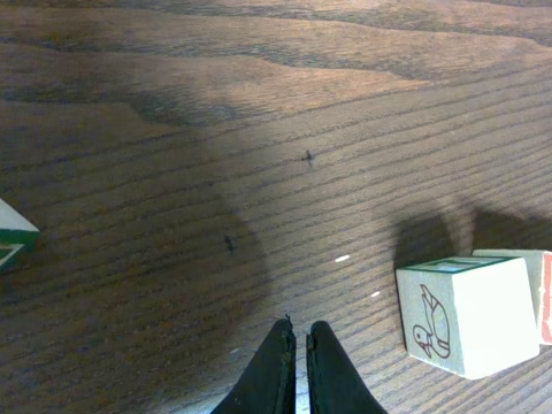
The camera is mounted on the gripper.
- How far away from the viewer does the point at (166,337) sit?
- 4.2 inches
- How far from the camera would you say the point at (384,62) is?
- 5.5 inches
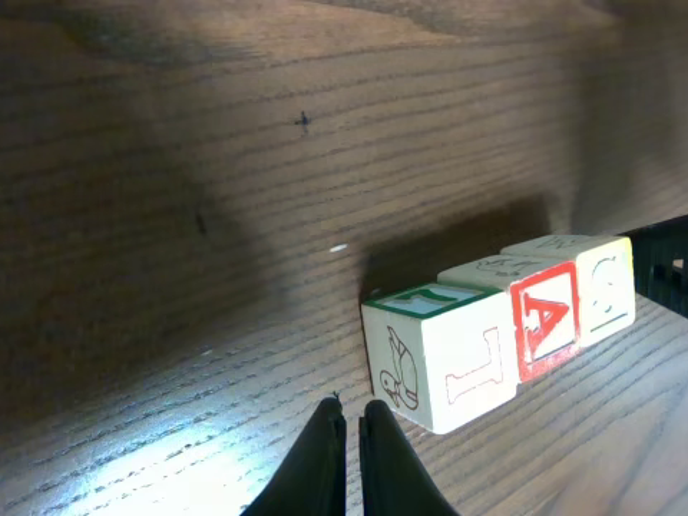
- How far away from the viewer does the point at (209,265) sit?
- 4.5 inches
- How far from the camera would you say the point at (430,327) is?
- 4.5 inches
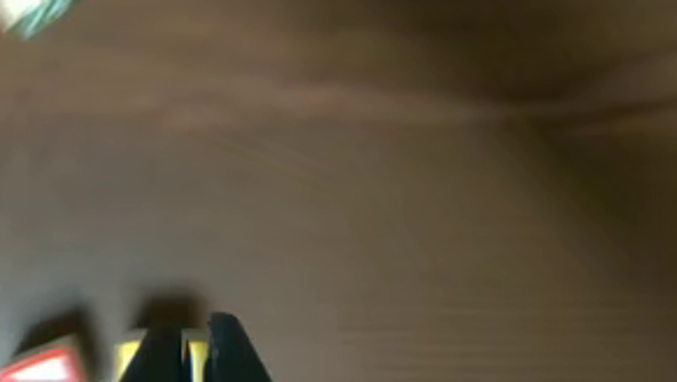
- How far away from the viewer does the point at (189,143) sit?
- 13.4 inches
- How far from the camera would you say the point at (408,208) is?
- 14.2 inches
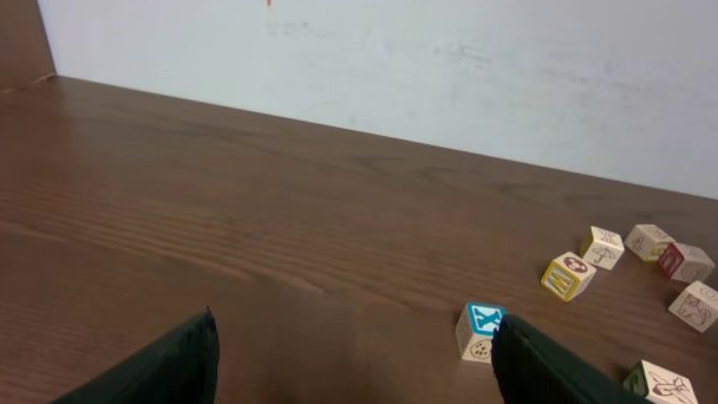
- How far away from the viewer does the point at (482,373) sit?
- 11.0 inches
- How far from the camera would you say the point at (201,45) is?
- 22.4 inches
